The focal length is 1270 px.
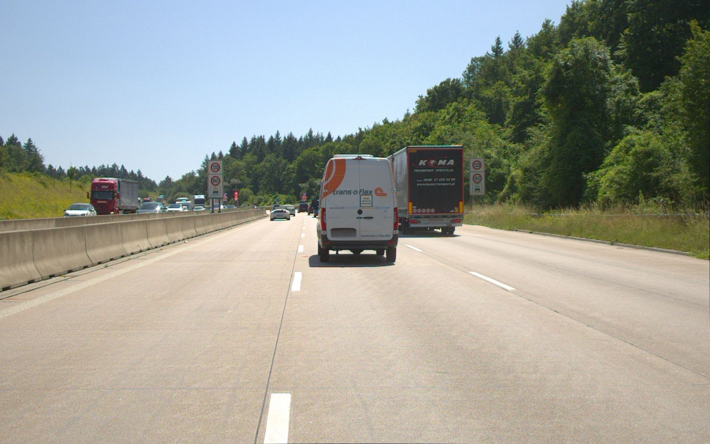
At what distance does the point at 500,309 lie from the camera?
17.7m

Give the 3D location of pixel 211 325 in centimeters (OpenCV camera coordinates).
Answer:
(-173, 131, 1553)

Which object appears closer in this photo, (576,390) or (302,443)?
(302,443)

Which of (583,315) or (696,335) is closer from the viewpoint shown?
(696,335)

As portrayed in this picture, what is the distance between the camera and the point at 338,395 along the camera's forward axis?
9.99 metres

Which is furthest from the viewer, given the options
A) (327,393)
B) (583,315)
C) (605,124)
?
(605,124)

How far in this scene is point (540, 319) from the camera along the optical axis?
16273 millimetres

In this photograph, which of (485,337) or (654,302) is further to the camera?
(654,302)

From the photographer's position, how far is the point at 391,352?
12708 mm

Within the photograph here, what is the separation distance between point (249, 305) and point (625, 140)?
5655cm

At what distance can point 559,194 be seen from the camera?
75.7 meters

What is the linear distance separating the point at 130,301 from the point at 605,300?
7145mm

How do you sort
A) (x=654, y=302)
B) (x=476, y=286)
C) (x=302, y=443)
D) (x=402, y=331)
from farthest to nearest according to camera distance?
(x=476, y=286) > (x=654, y=302) > (x=402, y=331) > (x=302, y=443)

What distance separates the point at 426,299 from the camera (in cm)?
1933

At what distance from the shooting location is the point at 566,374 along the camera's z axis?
1113 centimetres

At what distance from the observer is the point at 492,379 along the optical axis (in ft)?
35.6

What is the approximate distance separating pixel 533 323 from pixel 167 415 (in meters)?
7.54

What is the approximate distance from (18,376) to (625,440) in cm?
546

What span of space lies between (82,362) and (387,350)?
3.04m

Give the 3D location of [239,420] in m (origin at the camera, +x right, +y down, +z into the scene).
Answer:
(-0.79, 1.40, 8.82)

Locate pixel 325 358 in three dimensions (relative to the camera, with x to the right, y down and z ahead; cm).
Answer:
(-26, 135, 1223)

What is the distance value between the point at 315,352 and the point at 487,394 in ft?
10.0

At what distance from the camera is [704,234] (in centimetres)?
3778
